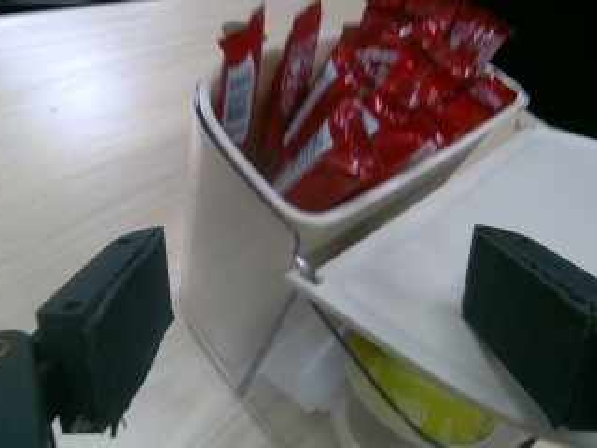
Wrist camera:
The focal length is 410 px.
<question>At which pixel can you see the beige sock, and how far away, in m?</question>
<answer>Not in view.</answer>
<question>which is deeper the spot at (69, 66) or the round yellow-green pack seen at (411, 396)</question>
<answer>The spot at (69, 66).</answer>
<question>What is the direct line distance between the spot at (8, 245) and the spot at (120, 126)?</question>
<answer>0.120 metres.</answer>
